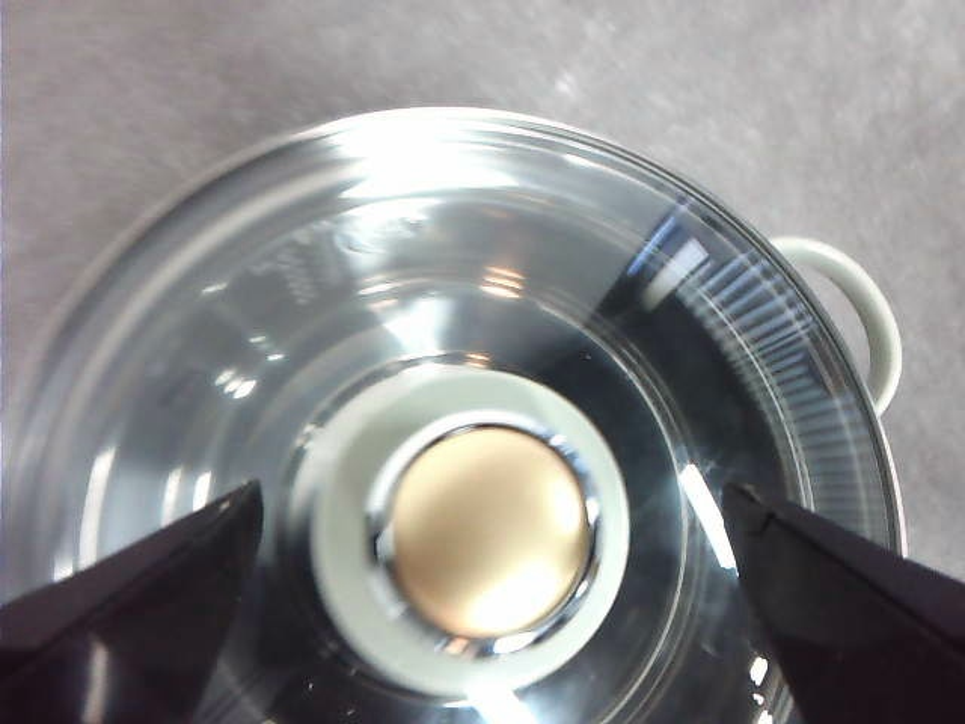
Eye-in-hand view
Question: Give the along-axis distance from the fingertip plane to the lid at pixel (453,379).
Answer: ~35 millimeters

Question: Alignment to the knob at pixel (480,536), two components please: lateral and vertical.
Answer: 3 millimeters to the left, 8 millimeters down

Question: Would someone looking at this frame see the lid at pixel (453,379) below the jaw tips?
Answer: no

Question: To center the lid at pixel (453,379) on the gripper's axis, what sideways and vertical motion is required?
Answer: 10 millimeters to the left, 12 millimeters up

